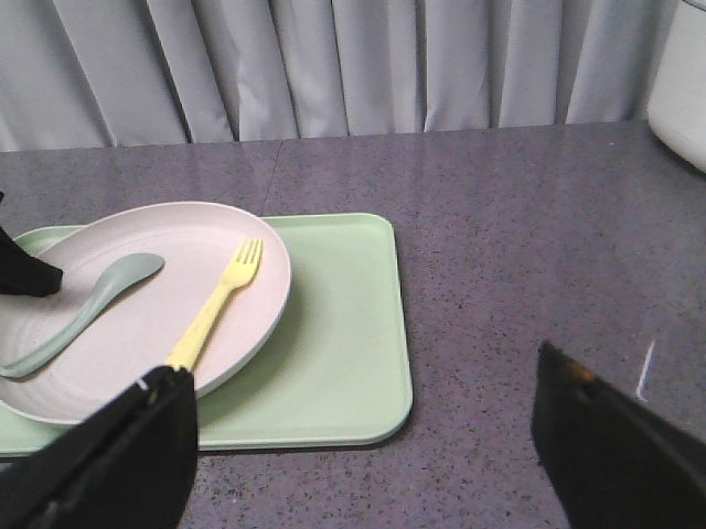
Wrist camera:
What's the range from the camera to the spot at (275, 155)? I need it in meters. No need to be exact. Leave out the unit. 0.70
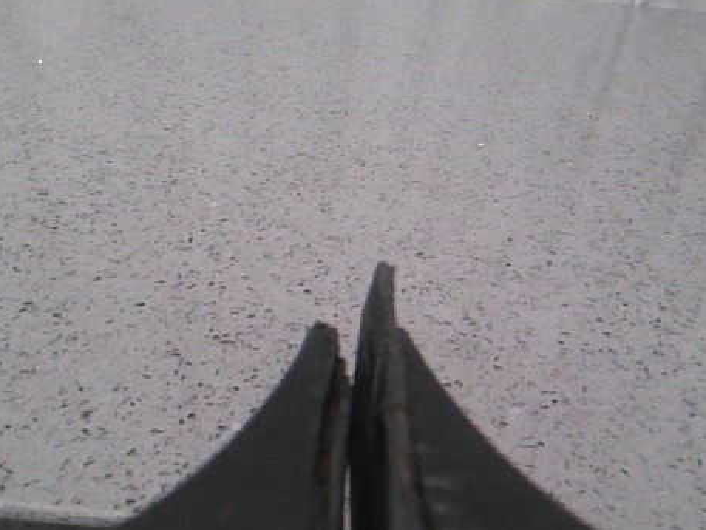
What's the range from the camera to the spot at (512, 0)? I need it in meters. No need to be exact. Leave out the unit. 0.69
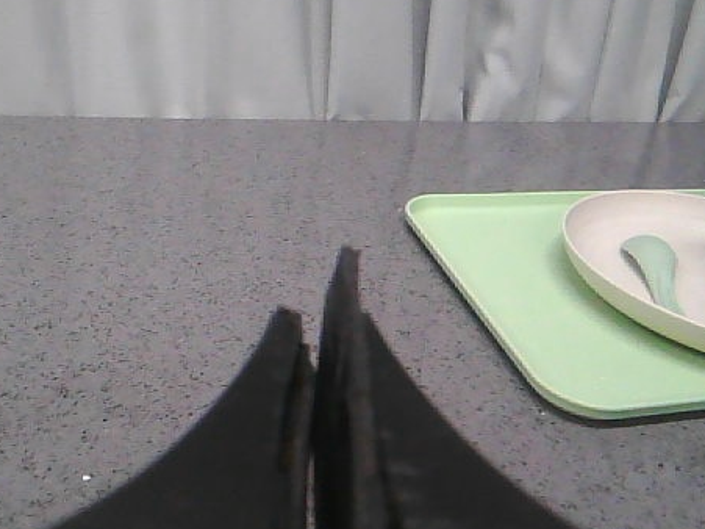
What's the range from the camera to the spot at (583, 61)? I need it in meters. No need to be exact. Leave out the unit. 0.88
